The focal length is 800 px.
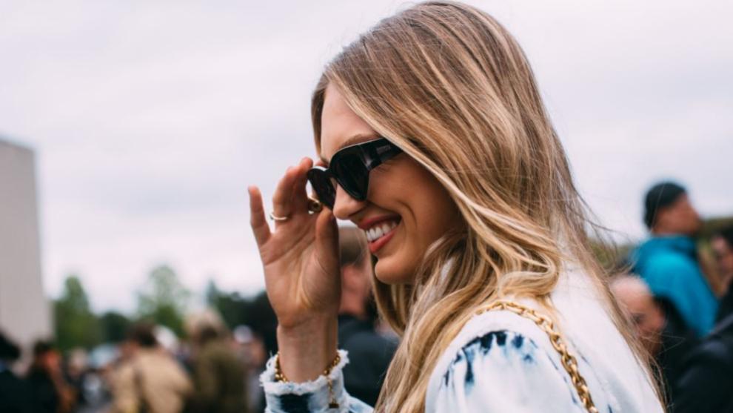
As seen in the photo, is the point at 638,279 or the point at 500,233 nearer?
the point at 500,233

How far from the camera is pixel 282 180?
2.15 m

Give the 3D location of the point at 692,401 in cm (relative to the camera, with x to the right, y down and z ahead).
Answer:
(130, 77, 319)

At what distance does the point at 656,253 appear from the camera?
192 inches

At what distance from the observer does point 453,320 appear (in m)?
1.36

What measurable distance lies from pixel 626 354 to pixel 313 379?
0.98 meters

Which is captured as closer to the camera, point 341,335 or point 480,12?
point 480,12

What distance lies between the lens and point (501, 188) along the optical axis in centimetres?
148

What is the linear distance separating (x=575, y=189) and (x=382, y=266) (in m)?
0.44

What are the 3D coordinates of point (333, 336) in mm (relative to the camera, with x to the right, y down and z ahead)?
(-89, 351, 2174)

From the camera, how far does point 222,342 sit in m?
7.14

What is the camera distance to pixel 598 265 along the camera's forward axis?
163 centimetres

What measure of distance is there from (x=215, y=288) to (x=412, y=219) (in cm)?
7759

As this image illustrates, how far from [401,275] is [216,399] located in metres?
5.70

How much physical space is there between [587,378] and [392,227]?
55 cm

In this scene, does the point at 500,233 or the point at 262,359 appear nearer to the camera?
the point at 500,233

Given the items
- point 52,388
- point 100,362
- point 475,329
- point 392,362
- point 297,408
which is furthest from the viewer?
point 100,362

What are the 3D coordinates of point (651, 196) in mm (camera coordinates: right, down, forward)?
(1692, -57, 4762)

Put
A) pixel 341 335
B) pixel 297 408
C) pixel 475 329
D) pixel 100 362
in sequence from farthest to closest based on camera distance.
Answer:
1. pixel 100 362
2. pixel 341 335
3. pixel 297 408
4. pixel 475 329

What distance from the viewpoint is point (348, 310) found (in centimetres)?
416

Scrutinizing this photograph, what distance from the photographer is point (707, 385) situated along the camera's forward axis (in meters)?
3.18

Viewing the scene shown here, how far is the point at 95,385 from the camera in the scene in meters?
30.4

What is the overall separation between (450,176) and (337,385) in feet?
2.85
